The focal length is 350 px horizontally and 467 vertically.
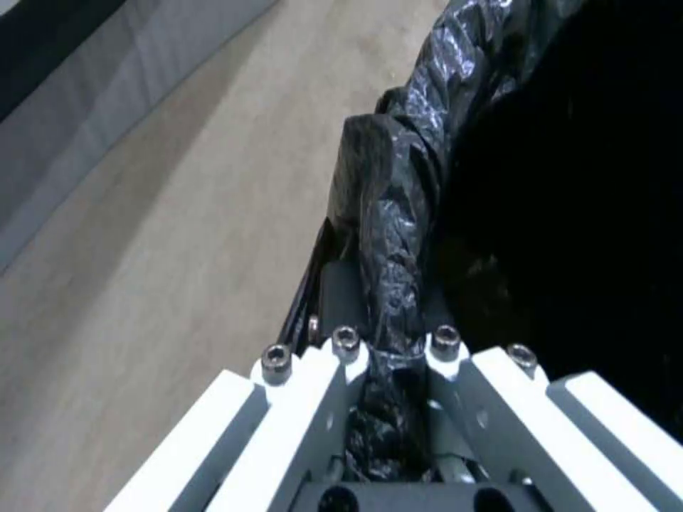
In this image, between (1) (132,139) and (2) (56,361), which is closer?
(2) (56,361)

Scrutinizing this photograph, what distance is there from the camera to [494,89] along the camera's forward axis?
14.3 cm

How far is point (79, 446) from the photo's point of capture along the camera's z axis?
1.309 ft

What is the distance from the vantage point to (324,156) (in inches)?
25.85

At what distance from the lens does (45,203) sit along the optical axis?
50.9 centimetres

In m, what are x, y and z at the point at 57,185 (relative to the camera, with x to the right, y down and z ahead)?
(-0.427, -0.081, 0.518)

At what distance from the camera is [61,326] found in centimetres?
46.2

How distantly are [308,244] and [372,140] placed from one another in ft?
1.447

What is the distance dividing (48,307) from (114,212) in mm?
139

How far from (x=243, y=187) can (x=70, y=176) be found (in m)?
0.261

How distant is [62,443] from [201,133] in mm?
427

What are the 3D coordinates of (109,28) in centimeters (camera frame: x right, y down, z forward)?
(-34.4, -25.4, 51.0)

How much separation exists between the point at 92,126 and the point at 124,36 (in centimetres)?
11.7

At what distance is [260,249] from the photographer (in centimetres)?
55.6

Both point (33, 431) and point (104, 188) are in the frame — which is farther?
point (104, 188)

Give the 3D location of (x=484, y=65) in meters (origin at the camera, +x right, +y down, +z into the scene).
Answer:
(0.057, -0.056, 0.135)

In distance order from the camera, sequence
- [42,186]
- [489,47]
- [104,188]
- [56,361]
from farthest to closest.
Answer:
[104,188], [42,186], [56,361], [489,47]

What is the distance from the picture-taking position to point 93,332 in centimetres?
46.4

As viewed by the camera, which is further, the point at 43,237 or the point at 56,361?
the point at 43,237

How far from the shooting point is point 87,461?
39.4 centimetres

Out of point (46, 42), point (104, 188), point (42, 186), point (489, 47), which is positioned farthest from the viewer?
point (104, 188)

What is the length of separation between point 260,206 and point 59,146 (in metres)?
0.295

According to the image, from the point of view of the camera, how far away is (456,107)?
129 millimetres
